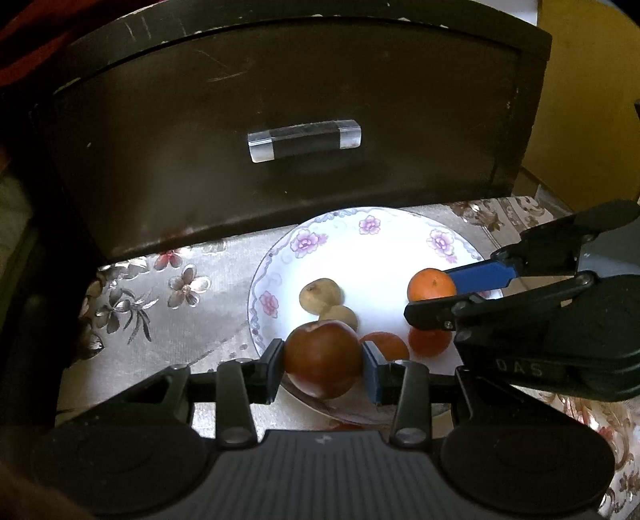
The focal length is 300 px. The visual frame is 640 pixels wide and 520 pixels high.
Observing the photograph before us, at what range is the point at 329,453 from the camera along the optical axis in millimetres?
54

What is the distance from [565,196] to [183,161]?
85.9 centimetres

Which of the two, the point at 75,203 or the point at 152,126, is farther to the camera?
the point at 75,203

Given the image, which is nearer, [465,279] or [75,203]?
[465,279]

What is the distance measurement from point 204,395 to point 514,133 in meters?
0.365

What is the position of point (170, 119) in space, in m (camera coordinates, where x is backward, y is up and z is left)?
(-0.184, 0.121, 0.117)

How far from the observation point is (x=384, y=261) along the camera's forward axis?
24.5 centimetres

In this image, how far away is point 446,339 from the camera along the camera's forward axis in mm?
183

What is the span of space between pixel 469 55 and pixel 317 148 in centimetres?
16.9

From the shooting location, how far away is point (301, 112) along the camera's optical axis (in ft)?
0.686

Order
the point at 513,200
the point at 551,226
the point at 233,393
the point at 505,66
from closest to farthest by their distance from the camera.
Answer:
the point at 233,393, the point at 551,226, the point at 505,66, the point at 513,200

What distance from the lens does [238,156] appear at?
0.738ft

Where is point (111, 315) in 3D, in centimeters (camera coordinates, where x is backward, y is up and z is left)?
(-22.5, -3.5, 19.7)

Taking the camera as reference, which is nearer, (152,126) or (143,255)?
(152,126)

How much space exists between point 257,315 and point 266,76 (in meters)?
0.173

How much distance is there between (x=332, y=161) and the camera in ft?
0.816

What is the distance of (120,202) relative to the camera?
0.723 ft

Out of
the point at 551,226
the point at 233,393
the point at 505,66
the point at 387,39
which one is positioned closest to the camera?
the point at 233,393

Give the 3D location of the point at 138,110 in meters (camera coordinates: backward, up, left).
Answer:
(-0.168, 0.127, 0.140)

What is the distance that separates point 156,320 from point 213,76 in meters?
0.200

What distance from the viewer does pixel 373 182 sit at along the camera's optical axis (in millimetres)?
275

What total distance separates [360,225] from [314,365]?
0.507 feet

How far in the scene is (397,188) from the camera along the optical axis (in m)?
0.287
